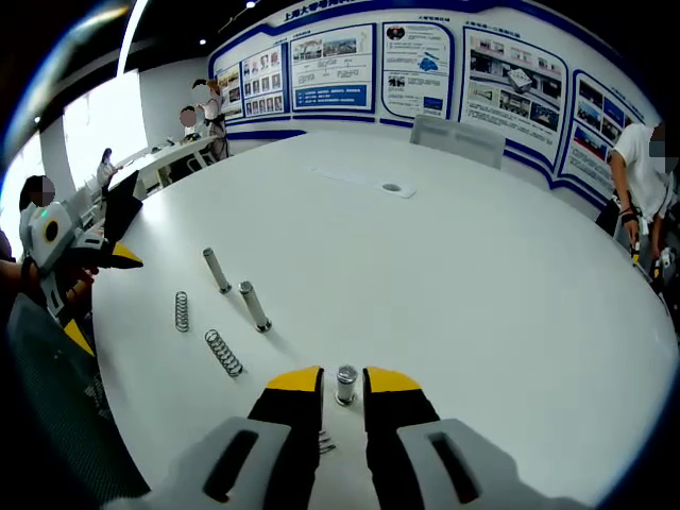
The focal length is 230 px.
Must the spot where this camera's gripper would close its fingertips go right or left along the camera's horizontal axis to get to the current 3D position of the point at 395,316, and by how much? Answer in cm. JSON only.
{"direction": "right", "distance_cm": 4.7}

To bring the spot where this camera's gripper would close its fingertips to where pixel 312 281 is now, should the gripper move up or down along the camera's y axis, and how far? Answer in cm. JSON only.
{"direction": "up", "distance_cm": 4.2}

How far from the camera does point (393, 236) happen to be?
0.32 meters

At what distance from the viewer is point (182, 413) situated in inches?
4.89

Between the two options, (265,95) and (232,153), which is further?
(232,153)

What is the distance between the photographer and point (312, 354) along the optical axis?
18.4 centimetres

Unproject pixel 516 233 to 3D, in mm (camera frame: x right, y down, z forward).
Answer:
(339, -59, 342)

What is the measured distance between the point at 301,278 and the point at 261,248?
87 millimetres

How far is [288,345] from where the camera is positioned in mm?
190

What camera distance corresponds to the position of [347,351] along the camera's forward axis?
0.613ft

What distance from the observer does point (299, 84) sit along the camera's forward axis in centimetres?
204.8

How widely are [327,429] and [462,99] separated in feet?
7.09

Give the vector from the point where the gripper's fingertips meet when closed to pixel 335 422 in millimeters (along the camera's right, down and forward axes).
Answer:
(-11, 59, 13)

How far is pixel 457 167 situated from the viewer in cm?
63.7

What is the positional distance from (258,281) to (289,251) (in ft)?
0.20

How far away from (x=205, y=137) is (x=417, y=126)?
202.2 cm

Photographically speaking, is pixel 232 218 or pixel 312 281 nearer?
pixel 312 281

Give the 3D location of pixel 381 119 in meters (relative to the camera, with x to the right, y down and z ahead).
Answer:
(0.375, -1.416, 1.865)

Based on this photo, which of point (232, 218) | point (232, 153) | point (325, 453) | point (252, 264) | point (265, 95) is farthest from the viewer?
point (232, 153)

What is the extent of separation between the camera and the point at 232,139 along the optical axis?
10.990 feet

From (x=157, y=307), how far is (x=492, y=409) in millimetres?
382

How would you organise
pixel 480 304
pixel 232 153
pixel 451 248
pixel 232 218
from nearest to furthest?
pixel 480 304, pixel 451 248, pixel 232 218, pixel 232 153

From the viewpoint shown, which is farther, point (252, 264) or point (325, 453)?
point (252, 264)

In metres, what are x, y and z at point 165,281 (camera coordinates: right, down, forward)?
(-0.254, 0.025, 0.244)

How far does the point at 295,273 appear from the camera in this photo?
25.9 centimetres

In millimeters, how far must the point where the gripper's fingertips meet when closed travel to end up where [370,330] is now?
80

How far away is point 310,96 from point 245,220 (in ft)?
8.42
